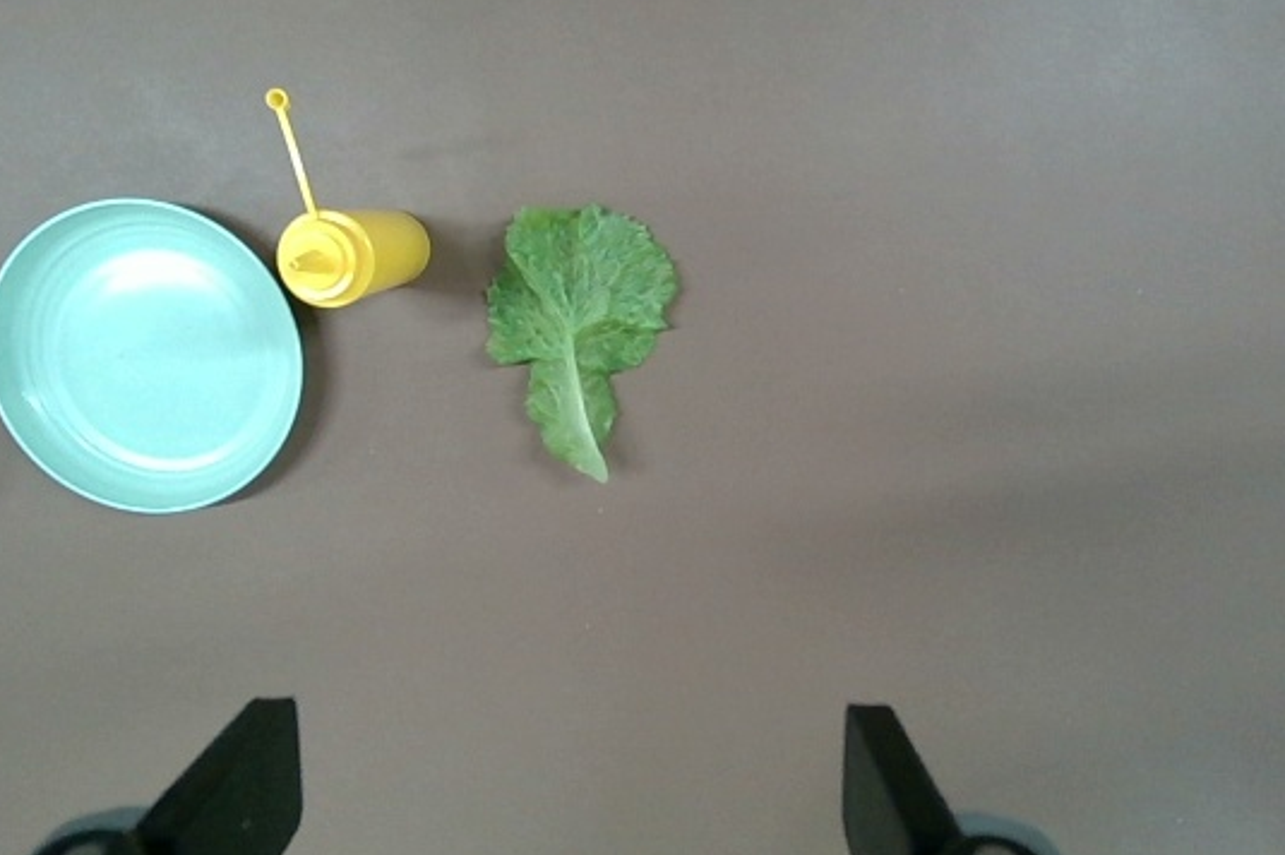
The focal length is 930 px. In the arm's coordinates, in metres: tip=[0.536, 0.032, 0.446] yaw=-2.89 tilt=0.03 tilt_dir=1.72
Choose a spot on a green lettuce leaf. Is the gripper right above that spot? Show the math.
Green lettuce leaf: pixel (584, 287)
Where the gripper would land: (621, 382)
Offset right in the picture ≈ -0.022 m
Offset up in the picture ≈ 0.063 m
Picture right, in the arm's axes = (cos(yaw), sin(yaw)) = (cos(-2.89), sin(-2.89)) = (-0.969, -0.249)
Picture up, in the arm's axes = (-sin(yaw), cos(yaw)) = (0.249, -0.969)
Move = offset right × picture right + offset up × picture up = -0.022 × (-0.969, -0.249) + 0.063 × (0.249, -0.969) = (0.037, -0.056) m
Target = tip + move = (0.536, 0.032) + (0.037, -0.056) = (0.573, -0.024) m
Distance to move = √(0.037² + (-0.056)²) = 0.067 m
Lined up (within 0.02 m)? 0.067 ≥ 0.02, so no
